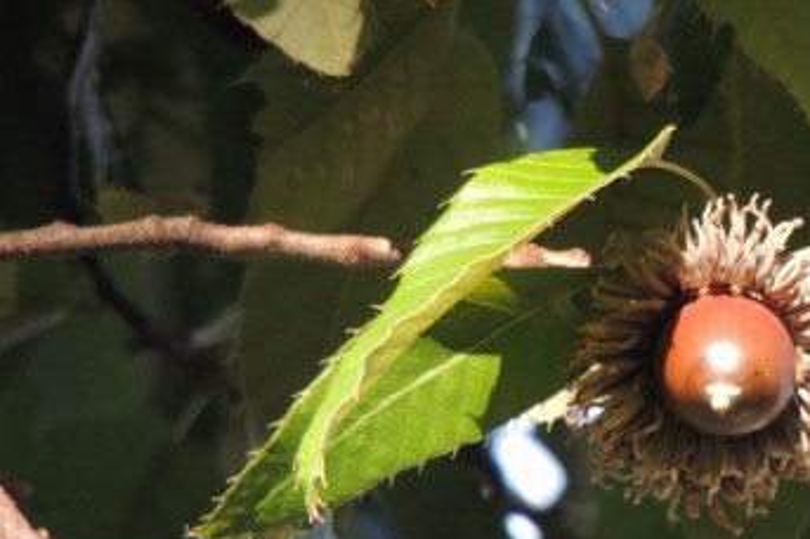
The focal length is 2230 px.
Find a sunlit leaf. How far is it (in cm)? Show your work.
Location: (423, 398)
Opposite edges: (201, 535), (589, 280)
Size in pixels = sqrt((589 - 201)^2 + (535 - 280)^2) = 464 px
Actual size: about 5.5 cm
Distance = focal length * actual size / size in pixels = 2230 * 5.5 / 464 = 26.4 cm
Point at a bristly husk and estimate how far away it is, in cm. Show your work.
Location: (631, 372)
Opposite edges: (641, 497), (792, 221)
Size in pixels = sqrt((792 - 641)^2 + (497 - 221)^2) = 315 px
Actual size: about 3.9 cm
Distance = focal length * actual size / size in pixels = 2230 * 3.9 / 315 = 27.6 cm
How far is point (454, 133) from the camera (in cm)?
33.7
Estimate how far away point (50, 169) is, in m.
0.34
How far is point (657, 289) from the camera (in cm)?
27.3
